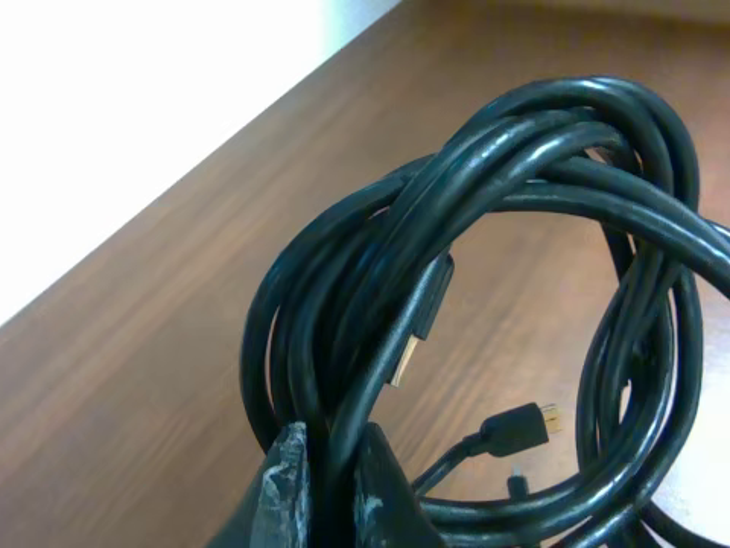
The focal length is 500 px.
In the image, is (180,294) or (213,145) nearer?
(180,294)

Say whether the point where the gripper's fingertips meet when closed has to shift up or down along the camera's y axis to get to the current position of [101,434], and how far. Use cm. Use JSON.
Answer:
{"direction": "down", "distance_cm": 9.4}

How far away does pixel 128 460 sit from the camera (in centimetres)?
36.6

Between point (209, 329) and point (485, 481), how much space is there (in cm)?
26.1

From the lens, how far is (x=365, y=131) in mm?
611

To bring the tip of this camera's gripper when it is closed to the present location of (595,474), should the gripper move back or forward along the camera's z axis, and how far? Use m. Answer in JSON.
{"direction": "forward", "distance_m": 0.017}

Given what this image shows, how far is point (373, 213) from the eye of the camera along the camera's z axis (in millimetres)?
99

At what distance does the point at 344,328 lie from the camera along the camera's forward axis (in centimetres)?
9.4

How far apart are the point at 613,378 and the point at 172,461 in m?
0.34

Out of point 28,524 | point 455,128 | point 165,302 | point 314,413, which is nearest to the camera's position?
point 314,413

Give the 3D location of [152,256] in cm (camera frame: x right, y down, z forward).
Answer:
(-22.2, -1.8, 50.5)

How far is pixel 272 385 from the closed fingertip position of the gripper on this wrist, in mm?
18

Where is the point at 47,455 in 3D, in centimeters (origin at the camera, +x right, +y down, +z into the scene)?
(-25.0, 14.3, 37.4)

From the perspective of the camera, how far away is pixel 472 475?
337mm

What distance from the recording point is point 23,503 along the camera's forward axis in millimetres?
352

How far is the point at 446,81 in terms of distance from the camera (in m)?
0.67

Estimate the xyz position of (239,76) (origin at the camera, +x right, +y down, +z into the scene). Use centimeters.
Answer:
(-15.7, -24.5, 60.6)

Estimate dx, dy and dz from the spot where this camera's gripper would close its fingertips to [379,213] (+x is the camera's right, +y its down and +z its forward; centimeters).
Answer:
(0.8, -4.6, 0.3)

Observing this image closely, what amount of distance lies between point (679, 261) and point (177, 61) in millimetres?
554

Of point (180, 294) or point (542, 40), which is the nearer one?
point (180, 294)

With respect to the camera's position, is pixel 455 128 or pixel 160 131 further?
pixel 455 128

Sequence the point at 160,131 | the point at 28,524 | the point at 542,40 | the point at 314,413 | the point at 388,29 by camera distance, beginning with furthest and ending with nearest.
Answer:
the point at 388,29
the point at 542,40
the point at 160,131
the point at 28,524
the point at 314,413

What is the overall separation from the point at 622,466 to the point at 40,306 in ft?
1.73

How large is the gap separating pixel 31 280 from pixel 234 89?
0.32 meters

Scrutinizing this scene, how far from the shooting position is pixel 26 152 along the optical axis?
430 mm

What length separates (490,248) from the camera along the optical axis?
18.36 inches

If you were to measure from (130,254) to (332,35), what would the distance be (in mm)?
443
